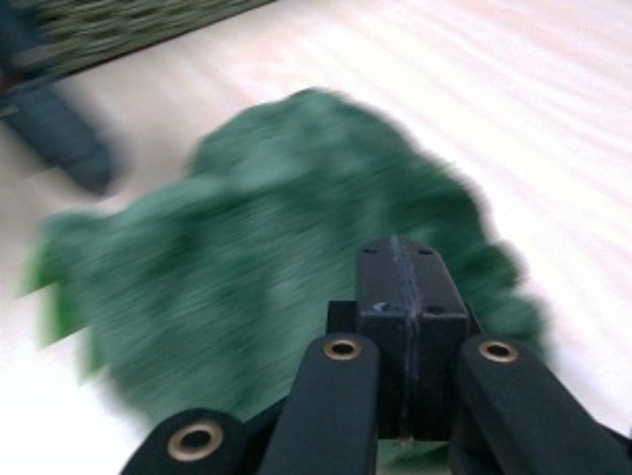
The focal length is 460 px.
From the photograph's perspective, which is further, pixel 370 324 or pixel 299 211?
pixel 299 211

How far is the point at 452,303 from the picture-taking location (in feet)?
0.245

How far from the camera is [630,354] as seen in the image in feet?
0.541

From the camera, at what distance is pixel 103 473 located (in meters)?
0.162

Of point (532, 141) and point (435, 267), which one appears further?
point (532, 141)

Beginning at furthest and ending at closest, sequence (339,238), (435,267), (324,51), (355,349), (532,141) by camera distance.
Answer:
(324,51) → (532,141) → (339,238) → (435,267) → (355,349)

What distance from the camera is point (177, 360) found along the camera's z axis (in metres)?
0.108

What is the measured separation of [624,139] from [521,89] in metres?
0.065

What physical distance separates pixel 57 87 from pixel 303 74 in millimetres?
163

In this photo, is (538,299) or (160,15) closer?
(538,299)

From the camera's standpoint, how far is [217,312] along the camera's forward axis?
4.42 inches

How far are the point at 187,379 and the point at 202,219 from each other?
0.042 meters

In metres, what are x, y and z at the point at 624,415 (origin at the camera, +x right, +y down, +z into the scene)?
(0.109, 0.063, 0.153)

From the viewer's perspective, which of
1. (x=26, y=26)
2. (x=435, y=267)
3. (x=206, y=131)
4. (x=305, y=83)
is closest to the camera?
(x=435, y=267)

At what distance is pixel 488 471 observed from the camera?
0.062 m

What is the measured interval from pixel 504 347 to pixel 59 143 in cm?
15.4

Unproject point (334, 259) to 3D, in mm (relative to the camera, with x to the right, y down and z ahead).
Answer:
(5, 5, 112)

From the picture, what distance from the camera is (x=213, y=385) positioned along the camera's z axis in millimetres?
104

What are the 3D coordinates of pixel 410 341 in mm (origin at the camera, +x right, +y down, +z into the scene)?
(15, 17, 73)

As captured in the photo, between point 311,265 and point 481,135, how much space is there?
0.175 meters

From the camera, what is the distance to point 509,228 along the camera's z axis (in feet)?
0.678

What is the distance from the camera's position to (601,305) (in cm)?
17.8

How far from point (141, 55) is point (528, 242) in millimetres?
288
